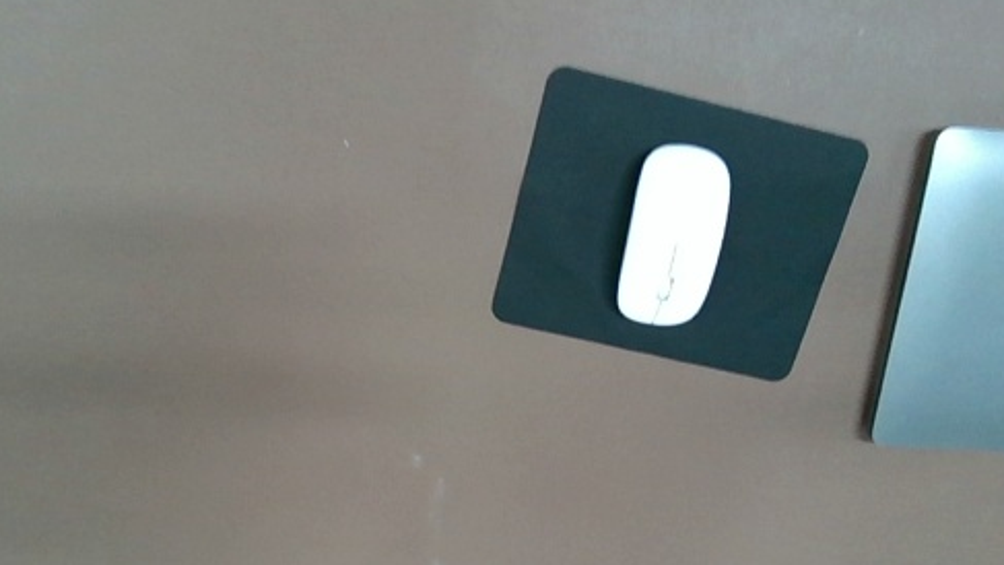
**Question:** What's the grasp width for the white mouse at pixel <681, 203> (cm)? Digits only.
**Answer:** 5.9

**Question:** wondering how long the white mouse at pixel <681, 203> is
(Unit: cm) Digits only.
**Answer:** 11.2

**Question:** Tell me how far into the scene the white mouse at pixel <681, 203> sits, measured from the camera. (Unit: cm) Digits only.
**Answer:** 48.4

